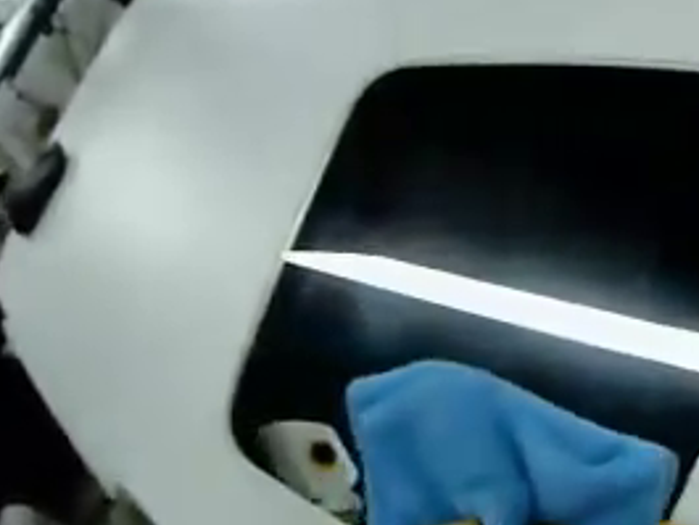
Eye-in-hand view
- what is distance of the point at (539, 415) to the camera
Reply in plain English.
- About 11.7cm from the camera.
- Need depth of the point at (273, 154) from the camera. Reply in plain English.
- About 25.7cm.
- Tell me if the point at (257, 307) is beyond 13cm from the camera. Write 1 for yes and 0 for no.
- 1
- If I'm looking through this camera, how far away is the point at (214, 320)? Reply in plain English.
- It's about 23.8cm away.
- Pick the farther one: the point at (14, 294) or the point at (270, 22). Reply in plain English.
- The point at (14, 294) is more distant.
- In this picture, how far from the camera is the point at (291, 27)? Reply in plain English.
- The depth is 30.2cm.
